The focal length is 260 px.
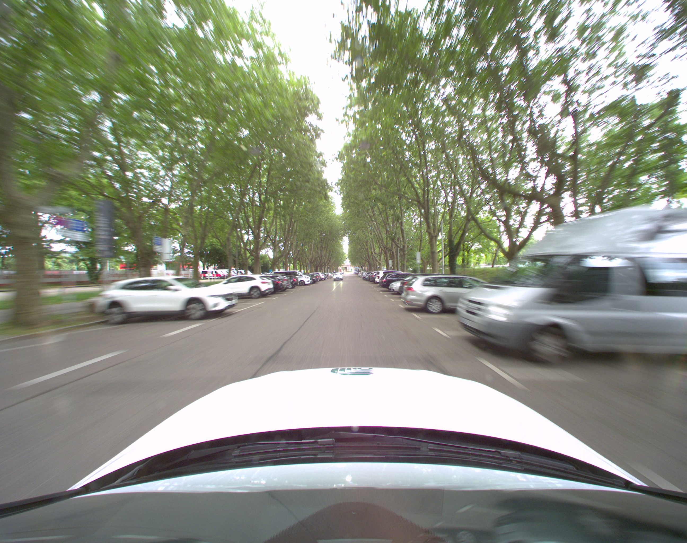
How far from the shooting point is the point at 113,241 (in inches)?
495

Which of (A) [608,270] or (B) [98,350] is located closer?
(A) [608,270]

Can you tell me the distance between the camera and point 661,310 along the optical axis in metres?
4.18

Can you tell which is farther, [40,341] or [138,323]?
[138,323]

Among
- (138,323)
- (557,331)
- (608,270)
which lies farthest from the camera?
(138,323)

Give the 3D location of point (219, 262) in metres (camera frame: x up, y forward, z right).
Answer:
(2.19, 77.35, -38.90)

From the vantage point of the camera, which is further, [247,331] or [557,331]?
[247,331]

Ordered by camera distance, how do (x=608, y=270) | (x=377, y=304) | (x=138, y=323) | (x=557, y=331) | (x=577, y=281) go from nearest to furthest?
(x=557, y=331)
(x=608, y=270)
(x=577, y=281)
(x=138, y=323)
(x=377, y=304)

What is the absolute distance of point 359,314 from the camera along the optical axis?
9113mm

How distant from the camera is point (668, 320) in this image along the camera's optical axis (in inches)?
164

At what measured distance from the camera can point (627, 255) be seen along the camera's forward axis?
14.0ft

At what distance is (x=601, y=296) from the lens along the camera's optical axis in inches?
167

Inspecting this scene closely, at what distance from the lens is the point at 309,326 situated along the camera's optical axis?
7153 mm

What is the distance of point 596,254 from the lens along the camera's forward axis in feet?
14.1

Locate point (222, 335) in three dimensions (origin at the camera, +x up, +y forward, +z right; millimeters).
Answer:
(-1644, 6500, -3180)

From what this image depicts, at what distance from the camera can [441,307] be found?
944 centimetres

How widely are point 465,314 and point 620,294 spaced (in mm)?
2362

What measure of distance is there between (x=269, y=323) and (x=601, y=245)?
7849 mm

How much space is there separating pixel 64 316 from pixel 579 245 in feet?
55.4

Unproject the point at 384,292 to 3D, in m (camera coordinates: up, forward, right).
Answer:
(-1.62, 18.48, 2.57)

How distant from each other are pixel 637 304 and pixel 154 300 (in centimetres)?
1243

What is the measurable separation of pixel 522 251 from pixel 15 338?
13816 mm

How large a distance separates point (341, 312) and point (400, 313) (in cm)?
216
